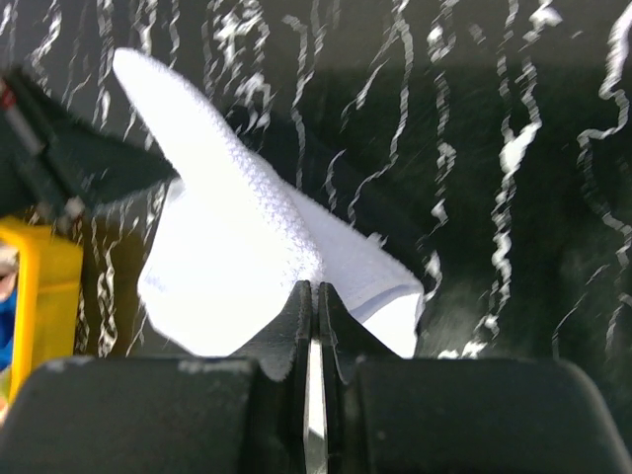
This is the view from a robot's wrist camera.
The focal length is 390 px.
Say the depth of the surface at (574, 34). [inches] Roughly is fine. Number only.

8

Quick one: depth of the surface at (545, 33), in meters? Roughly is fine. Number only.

0.20

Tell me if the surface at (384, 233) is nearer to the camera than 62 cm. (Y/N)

Y.

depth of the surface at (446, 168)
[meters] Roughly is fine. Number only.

0.23

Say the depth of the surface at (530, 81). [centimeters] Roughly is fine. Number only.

21

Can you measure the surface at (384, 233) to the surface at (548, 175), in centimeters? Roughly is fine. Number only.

10

